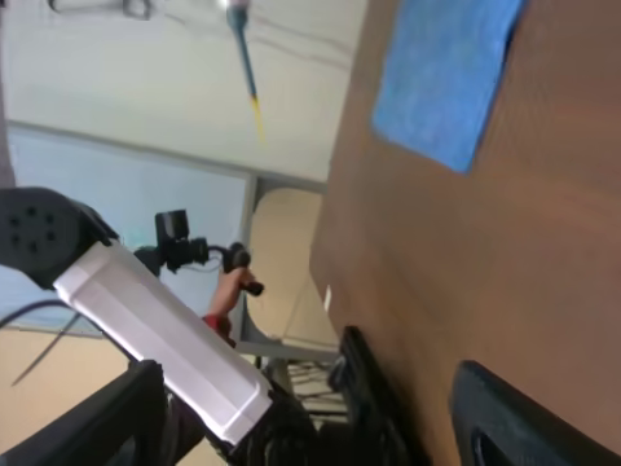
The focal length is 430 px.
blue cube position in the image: not visible
